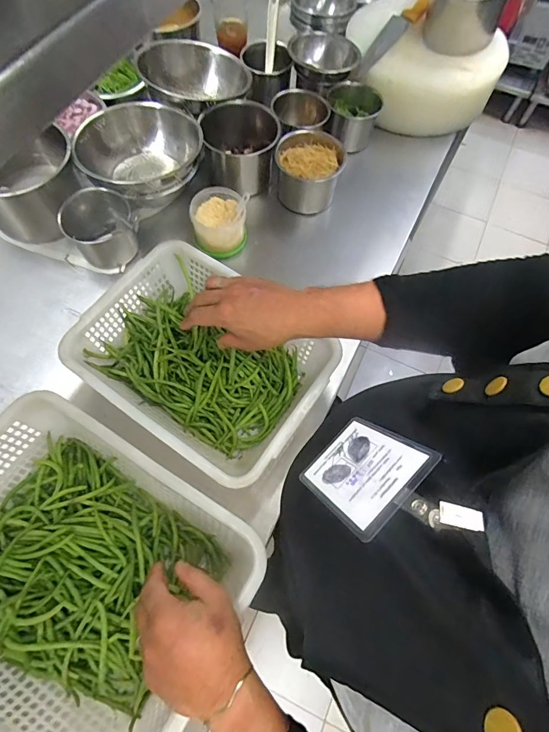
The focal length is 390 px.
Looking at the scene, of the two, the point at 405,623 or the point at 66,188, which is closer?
the point at 405,623

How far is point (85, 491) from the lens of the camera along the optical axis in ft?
1.739

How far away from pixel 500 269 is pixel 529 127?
189.1 cm

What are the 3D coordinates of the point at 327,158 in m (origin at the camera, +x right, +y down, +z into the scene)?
(0.095, -0.374, 0.703)

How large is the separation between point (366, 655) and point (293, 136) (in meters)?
0.779

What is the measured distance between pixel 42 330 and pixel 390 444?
23.47 inches

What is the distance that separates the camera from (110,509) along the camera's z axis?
517 mm

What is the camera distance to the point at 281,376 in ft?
1.947

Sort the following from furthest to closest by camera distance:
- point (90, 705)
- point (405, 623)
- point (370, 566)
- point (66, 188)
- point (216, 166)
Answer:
point (216, 166)
point (66, 188)
point (90, 705)
point (370, 566)
point (405, 623)

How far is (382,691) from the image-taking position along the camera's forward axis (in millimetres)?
205

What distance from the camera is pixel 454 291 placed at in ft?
1.406

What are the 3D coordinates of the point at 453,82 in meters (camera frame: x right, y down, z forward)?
(0.357, -0.567, 0.779)

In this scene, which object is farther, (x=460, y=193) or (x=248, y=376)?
(x=460, y=193)

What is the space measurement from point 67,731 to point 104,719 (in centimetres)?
4.3

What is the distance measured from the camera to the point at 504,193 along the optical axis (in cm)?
170.2

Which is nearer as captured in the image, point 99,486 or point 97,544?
point 97,544

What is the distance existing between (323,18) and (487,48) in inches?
13.61

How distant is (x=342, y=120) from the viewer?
2.477ft

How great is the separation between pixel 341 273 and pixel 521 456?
601 mm

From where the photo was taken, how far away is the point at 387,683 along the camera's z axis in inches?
8.08

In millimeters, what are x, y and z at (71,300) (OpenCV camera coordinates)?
(-346, -112, 666)

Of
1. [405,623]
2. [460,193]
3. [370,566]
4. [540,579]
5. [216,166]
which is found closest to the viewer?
[540,579]

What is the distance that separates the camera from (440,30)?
30.30 inches
